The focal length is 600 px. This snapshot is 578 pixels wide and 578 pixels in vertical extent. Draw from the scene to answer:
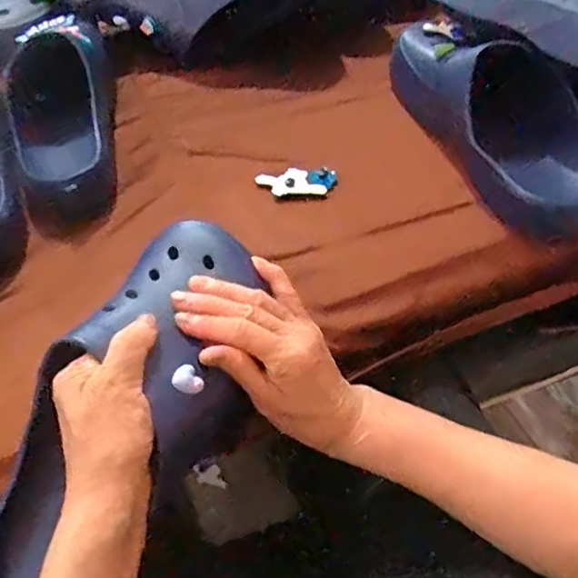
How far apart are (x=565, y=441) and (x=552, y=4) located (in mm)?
771

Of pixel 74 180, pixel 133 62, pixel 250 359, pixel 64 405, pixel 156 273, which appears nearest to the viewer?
pixel 64 405

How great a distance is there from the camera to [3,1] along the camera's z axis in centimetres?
70.9

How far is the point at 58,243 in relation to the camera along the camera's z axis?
1.709ft

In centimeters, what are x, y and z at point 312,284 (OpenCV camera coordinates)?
(1.8, -0.4, 47.1)

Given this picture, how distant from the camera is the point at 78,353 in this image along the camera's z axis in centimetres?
35.4

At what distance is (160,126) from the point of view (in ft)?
2.01

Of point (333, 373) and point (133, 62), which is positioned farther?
point (133, 62)

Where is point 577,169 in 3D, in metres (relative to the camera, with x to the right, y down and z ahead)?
(0.251, -0.104, 0.524)

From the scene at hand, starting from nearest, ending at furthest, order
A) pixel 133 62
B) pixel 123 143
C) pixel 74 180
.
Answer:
pixel 74 180, pixel 123 143, pixel 133 62

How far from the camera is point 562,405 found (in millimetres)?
1063

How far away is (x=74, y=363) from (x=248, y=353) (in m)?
0.10

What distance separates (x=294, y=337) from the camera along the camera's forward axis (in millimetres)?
383

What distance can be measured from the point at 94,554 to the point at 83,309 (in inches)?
8.69

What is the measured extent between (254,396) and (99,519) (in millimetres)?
120

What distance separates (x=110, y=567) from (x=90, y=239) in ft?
0.95

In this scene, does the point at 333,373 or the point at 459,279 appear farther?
the point at 459,279

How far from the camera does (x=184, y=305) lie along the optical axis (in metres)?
0.39

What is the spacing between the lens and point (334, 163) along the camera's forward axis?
25.91 inches

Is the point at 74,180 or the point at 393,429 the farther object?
the point at 74,180

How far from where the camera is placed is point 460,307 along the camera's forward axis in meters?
0.50

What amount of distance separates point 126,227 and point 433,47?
348mm

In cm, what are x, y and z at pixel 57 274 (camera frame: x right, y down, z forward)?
(-19.1, -1.2, 49.6)
